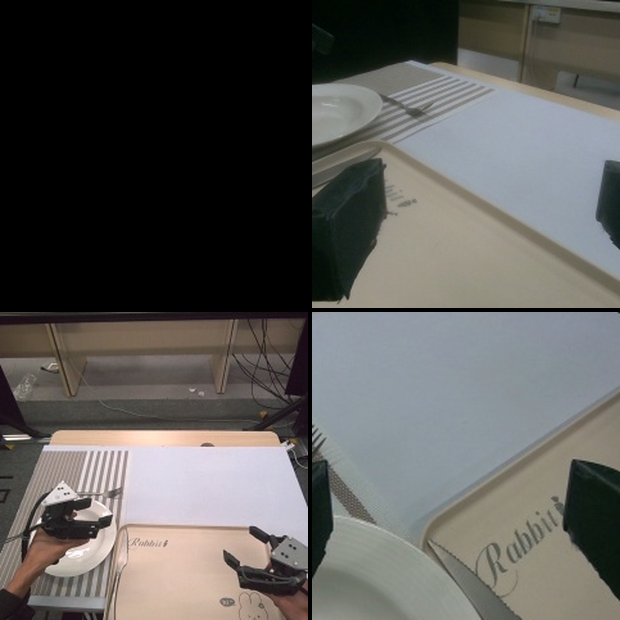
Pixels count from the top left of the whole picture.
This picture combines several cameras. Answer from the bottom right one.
**Question:** What's the depth to the knife at <481, 597>? In m, please.
**Answer:** 0.213 meters

**Question:** What distance separates the spot at pixel <527, 530> from the camera? In m, please.
**Answer:** 0.255 meters

**Question:** how much farther is the spot at pixel <574, 351> compared to the spot at pixel <445, 532>
In m, please.
**Answer:** 0.206 meters

**Question:** Please report the distance between the lens and the spot at pixel <357, 361>. In m, please.
**Answer:** 0.335 meters

**Question:** Which of the spot at pixel <375, 544> or the spot at pixel <536, 456> is the shorter distance from the camera?
**Answer:** The spot at pixel <375, 544>

**Question:** How much is the distance from the knife at <481, 597> to the spot at pixel <357, 361>? In m, please.
**Answer:** 0.259 meters

**Question:** how far apart the spot at pixel <574, 351> and the spot at pixel <536, 456>
In m, please.
**Answer:** 0.215 meters

**Question:** Work out how far the spot at pixel <536, 616> is from the camera's viewpoint. In m, please.
**Answer:** 0.218 meters

